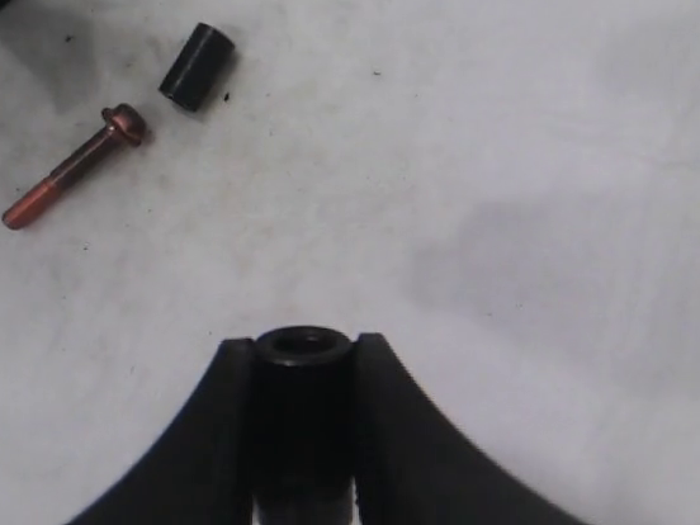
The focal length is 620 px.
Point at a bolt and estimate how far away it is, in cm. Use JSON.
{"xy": [126, 128], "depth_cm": 25.4}
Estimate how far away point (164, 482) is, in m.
0.073
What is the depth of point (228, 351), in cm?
10.9
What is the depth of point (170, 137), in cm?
25.9
